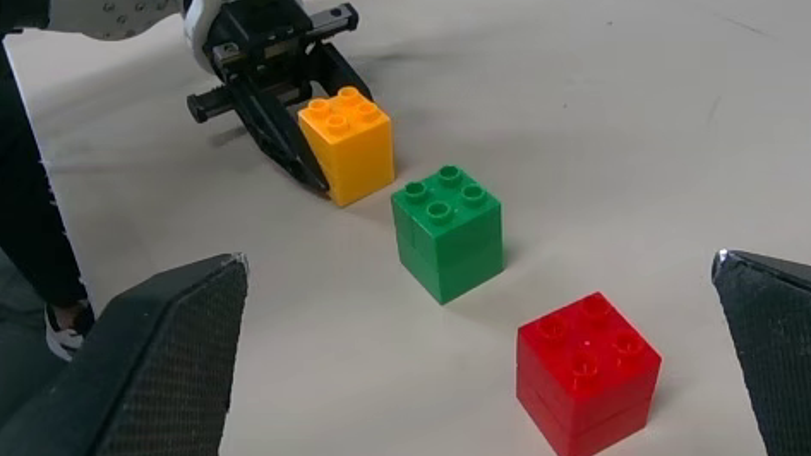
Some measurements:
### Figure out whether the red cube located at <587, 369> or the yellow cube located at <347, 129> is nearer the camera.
the red cube

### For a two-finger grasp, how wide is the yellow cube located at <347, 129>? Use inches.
1.4 in

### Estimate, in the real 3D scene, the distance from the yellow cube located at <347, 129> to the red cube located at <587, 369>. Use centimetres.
14.9 cm

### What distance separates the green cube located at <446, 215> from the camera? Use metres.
0.241 m

